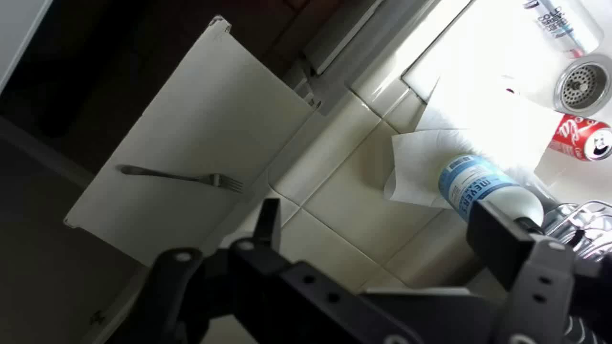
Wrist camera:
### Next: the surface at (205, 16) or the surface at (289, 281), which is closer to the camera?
surface at (289, 281)

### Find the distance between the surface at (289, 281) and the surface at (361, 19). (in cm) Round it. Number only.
61

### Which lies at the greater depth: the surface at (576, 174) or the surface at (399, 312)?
surface at (576, 174)

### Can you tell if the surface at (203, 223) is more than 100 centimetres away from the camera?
no

